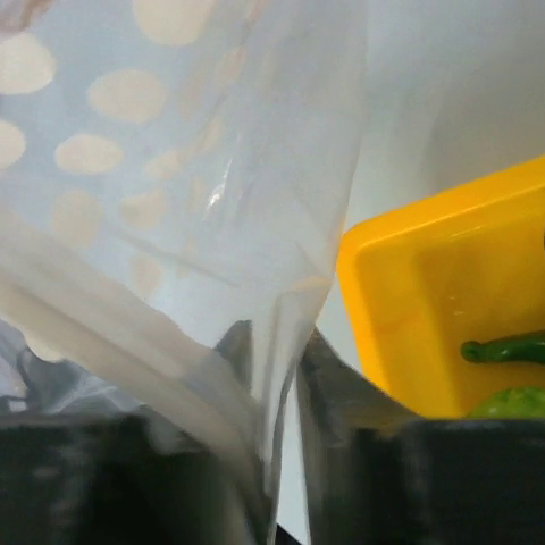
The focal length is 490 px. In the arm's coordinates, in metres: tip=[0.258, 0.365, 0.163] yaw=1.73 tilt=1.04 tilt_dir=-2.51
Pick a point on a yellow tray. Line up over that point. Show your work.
Yellow tray: at (446, 277)
Where the gripper would land: (436, 303)
Error right in the picture ≈ 0.005 m
Error up in the picture ≈ 0.013 m
Picture right, in the arm's axes = (cos(yaw), sin(yaw)) = (cos(1.73), sin(1.73)) = (-0.159, 0.987)
Picture up, in the arm's axes = (-sin(yaw), cos(yaw)) = (-0.987, -0.159)
Move = error right × picture right + error up × picture up = 0.005 × (-0.159, 0.987) + 0.013 × (-0.987, -0.159) = (-0.014, 0.003) m
Goal = tip + move = (0.258, 0.365) + (-0.014, 0.003) = (0.244, 0.368) m
Distance to move = √((-0.014)² + 0.003²) = 0.014 m
Already lined up (within 0.02 m)? 0.014 < 0.02, so yes
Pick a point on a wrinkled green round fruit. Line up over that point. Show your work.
Wrinkled green round fruit: at (523, 402)
Where the gripper would land: (436, 303)
Error right in the picture ≈ 0.049 m
Error up in the picture ≈ -0.037 m
Picture right, in the arm's axes = (cos(yaw), sin(yaw)) = (cos(1.73), sin(1.73)) = (-0.159, 0.987)
Picture up, in the arm's axes = (-sin(yaw), cos(yaw)) = (-0.987, -0.159)
Move = error right × picture right + error up × picture up = 0.049 × (-0.159, 0.987) + (-0.037) × (-0.987, -0.159) = (0.029, 0.054) m
Goal = tip + move = (0.258, 0.365) + (0.029, 0.054) = (0.287, 0.419) m
Distance to move = √(0.029² + 0.054²) = 0.061 m
Already lined up (within 0.02 m)? 0.061 ≥ 0.02, so no
